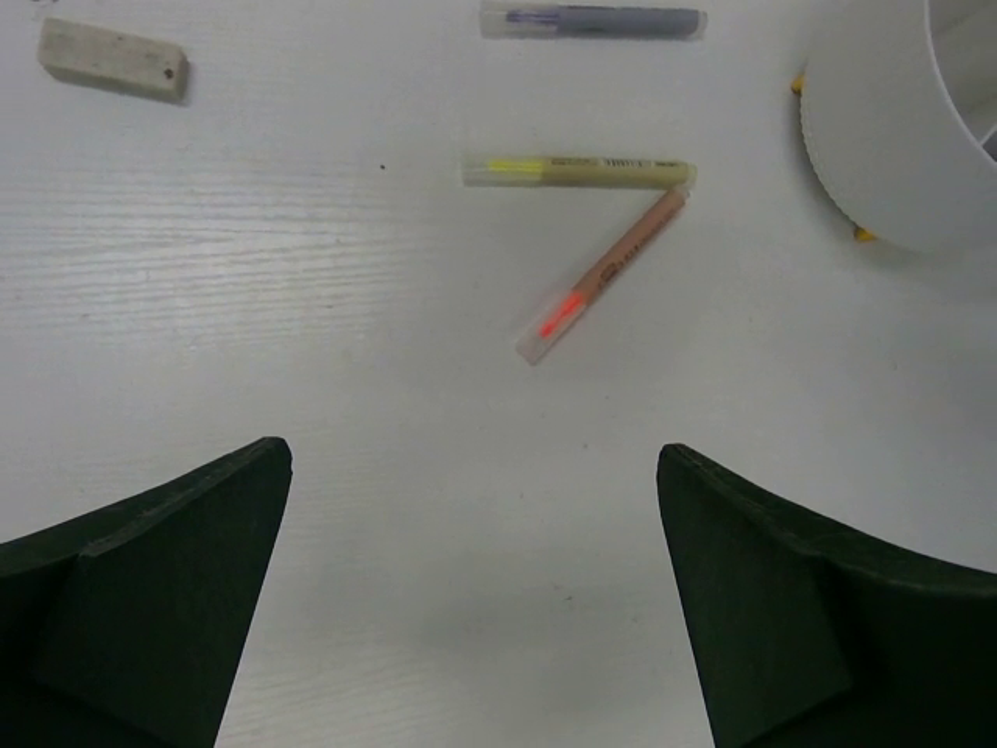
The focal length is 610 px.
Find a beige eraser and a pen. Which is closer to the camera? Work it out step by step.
Beige eraser: at (88, 55), depth ~ 25.5 cm
Pen: at (583, 295), depth ~ 29.6 cm
Compare the depths: 25.5 < 29.6
Answer: beige eraser
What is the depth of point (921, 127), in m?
0.245
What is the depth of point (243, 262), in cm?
27.2
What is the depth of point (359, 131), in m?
0.284
